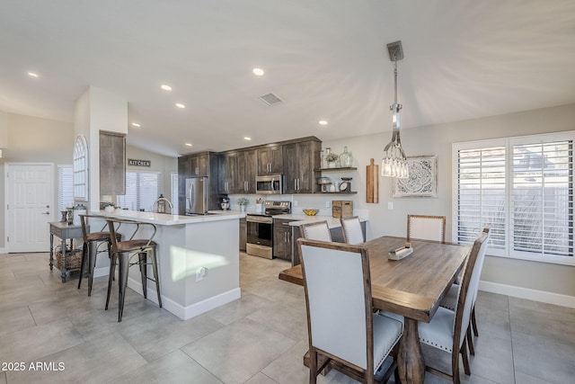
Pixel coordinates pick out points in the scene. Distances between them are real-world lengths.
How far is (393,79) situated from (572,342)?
117 inches

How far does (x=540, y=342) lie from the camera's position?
2316mm

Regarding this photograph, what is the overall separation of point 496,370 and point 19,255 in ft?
26.8

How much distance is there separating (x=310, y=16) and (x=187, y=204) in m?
6.26

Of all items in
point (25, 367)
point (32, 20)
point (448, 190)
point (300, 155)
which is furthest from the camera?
point (300, 155)

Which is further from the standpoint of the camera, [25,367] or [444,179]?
[444,179]

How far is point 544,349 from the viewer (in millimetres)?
2211

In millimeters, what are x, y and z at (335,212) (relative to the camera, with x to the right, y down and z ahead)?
(900, 387, 4836)

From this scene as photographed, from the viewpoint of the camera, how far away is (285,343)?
2301mm

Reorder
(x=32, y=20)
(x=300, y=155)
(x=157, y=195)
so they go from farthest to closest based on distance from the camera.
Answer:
(x=157, y=195)
(x=300, y=155)
(x=32, y=20)

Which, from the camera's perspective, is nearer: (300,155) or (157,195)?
(300,155)

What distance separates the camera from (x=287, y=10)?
6.66 feet

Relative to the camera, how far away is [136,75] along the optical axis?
3.45 m

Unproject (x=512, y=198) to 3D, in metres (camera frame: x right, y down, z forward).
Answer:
(2.89, 0.08, 3.31)

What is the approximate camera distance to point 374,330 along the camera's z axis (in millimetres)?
1593

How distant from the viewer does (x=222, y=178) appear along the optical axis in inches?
273

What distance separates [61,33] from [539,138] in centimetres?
560

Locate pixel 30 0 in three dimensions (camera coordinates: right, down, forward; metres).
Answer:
(-2.38, -1.77, 2.39)

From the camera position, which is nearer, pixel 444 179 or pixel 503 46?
pixel 503 46

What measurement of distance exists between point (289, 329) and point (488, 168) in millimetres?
3304

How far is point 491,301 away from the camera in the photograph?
3197mm

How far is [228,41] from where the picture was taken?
2.53 meters

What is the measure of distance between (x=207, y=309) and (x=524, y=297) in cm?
391
